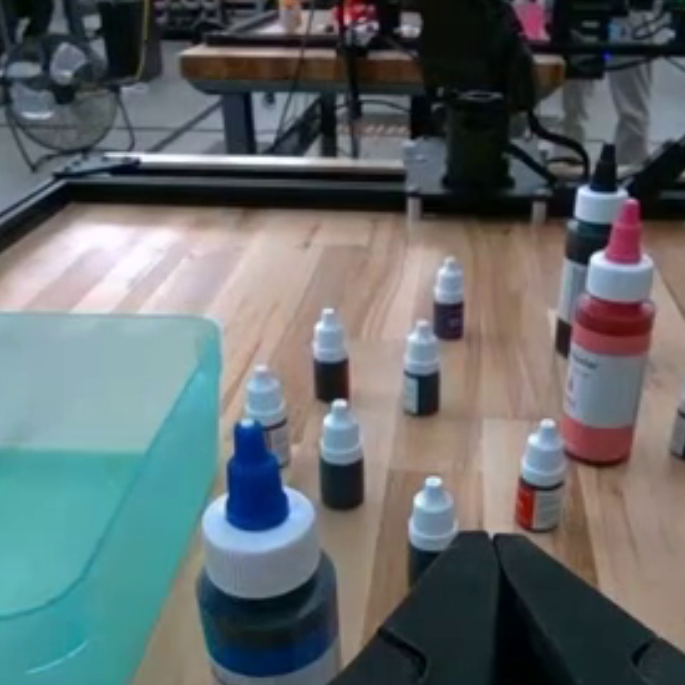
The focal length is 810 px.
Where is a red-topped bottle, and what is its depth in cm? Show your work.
Pixel: (614, 315)
Endpoints: (591, 461), (633, 200)
Span in the image = √((633 − 591)² + (461 − 200)²) = 264 px
True span ≈ 11.9 cm
Depth = focal length × true span / span in the image = 810 × 11.9 / 264 = 36.5 cm
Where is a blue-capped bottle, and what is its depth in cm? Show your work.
Pixel: (265, 589)
Endpoints: (199, 579), (333, 569)
Span in the image = √((333 − 199)² + (579 − 569)²) = 134 px
True span ≈ 3.2 cm
Depth = focal length × true span / span in the image = 810 × 3.2 / 134 = 19.3 cm
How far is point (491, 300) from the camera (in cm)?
55.3
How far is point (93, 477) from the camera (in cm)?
36.9
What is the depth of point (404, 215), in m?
0.709
